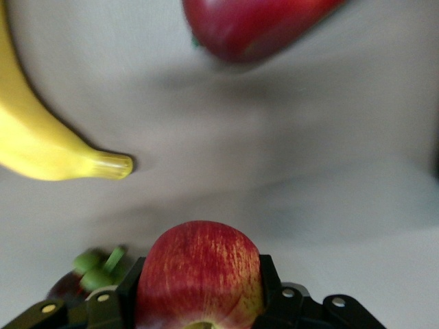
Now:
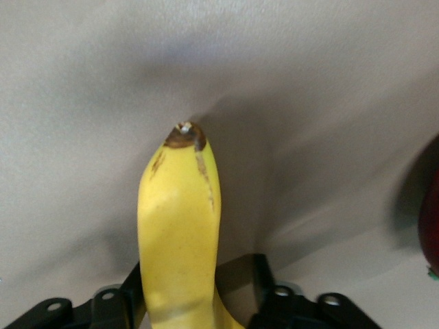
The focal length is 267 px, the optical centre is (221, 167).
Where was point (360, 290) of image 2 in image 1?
[165, 102]
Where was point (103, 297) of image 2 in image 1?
on the gripper
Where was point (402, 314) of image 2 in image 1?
[207, 151]
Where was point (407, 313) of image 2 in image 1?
[213, 151]
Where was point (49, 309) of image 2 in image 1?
on the gripper
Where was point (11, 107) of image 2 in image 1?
out of view
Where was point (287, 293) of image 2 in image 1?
on the gripper
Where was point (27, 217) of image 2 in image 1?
out of view
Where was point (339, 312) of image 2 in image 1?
on the gripper
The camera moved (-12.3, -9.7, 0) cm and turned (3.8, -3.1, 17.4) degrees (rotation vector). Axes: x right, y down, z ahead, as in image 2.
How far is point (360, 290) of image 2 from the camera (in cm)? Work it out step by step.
Match in image 1: (165, 102)
Lens distortion: small
Without the rotation = (165, 102) rotated by (-3.8, 3.1, -17.4) degrees = (166, 138)
Disparity in x = 166 - 360 = -194 px
Pixels from centre = 166 - 221 = -55 px
Depth = (focal length * move right - pixels from centre * move ahead) / disparity = (267 * (-12.3) - (-55) * 0) / (-194) = (-3284.1 - 0) / (-194) = -3284.1 / (-194) = 16.9 cm
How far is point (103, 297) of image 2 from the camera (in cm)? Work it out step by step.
Match in image 1: it moves with the camera, so can't triangulate
Depth by eye ≈ 11.1 cm
